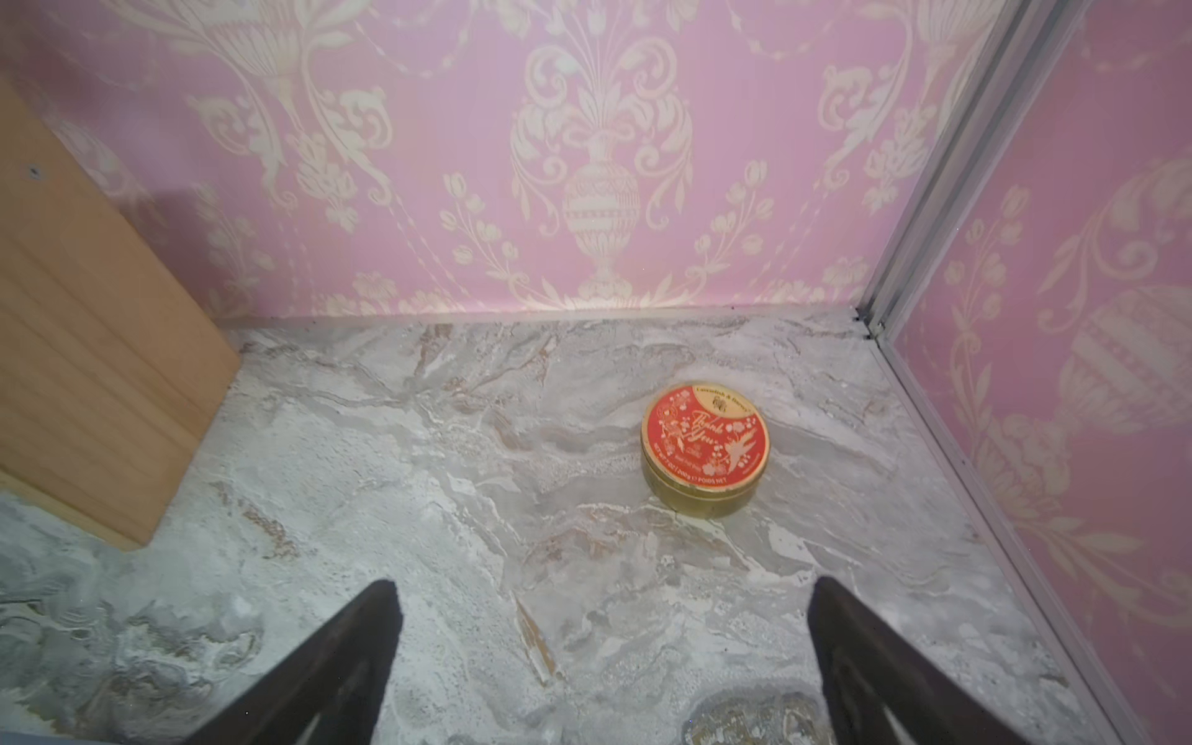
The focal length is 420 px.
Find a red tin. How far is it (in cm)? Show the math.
Pixel: (706, 444)
Opposite edges: (699, 382), (714, 515)
Size in pixels = √((714 − 699)² + (515 − 382)²) = 134 px
Actual size ≈ 10.2 cm
Distance = focal length × actual size / size in pixels = 420 × 10.2 / 134 = 32.0 cm
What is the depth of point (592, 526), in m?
0.32
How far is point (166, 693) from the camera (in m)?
0.26
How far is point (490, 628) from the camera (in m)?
0.28
